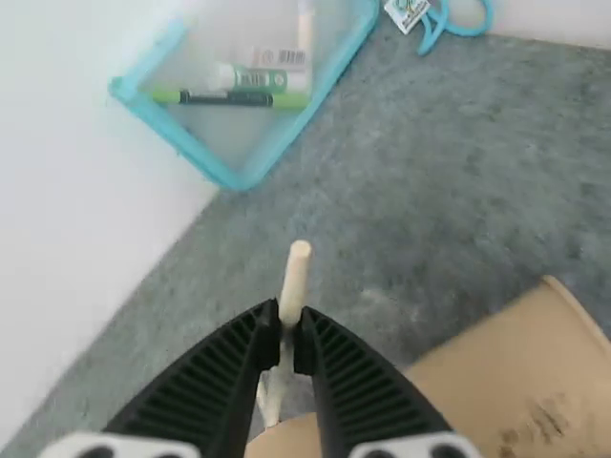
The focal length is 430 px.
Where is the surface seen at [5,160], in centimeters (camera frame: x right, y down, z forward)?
(-19.1, -4.2, 26.5)

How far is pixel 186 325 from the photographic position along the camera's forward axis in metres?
0.307

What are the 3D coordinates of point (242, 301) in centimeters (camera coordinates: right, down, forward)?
(-5.0, 4.9, 29.7)

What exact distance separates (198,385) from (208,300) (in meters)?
0.227

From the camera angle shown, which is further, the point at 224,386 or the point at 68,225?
the point at 68,225

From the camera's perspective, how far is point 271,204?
32.8 centimetres

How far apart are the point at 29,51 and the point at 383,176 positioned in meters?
0.230

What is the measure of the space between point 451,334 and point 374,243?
0.073 meters

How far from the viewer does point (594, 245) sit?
0.728 feet

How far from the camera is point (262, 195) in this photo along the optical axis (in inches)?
13.25

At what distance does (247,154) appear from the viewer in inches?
13.92

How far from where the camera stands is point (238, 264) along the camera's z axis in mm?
313

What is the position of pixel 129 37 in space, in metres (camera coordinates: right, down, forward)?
(-0.122, -0.126, 0.283)

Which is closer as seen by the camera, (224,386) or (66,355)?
(224,386)

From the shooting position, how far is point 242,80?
0.332 m

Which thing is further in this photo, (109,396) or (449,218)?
(109,396)

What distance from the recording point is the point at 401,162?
0.297 metres

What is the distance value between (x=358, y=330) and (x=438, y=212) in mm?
88

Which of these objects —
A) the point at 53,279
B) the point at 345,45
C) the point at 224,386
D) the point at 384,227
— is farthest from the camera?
the point at 345,45

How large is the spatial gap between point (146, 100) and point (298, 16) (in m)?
0.148

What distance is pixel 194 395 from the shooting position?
0.087 m

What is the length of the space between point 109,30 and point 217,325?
20.5 centimetres

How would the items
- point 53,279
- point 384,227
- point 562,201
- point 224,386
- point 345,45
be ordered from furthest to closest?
1. point 345,45
2. point 53,279
3. point 384,227
4. point 562,201
5. point 224,386
